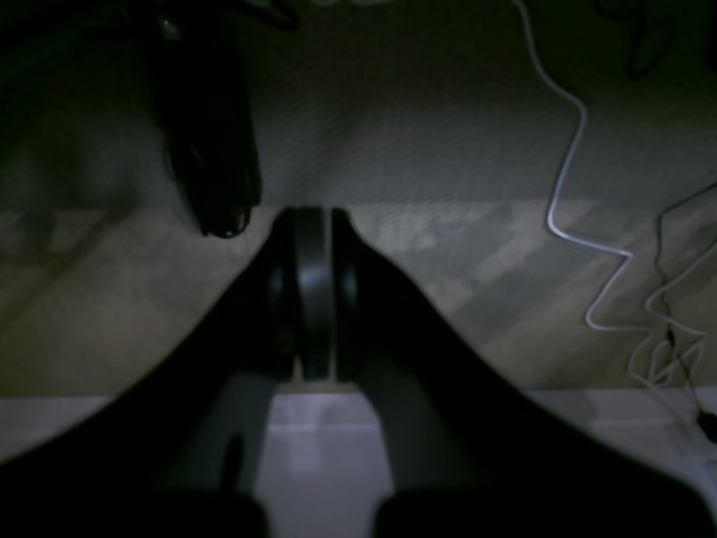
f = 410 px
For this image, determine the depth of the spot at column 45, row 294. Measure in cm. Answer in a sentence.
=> I'd say 78.7cm.
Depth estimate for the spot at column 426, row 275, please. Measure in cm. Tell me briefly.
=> Around 83.9cm.
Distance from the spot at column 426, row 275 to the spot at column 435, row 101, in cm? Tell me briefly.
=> Straight line: 34.8cm.
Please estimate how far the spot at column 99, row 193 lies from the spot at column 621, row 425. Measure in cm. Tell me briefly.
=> Roughly 142.8cm in a straight line.
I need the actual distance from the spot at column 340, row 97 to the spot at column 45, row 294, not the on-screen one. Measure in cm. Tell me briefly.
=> 71.4cm
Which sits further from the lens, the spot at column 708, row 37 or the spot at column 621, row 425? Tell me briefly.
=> the spot at column 621, row 425
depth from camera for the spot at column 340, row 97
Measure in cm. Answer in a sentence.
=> That's 58.3cm.
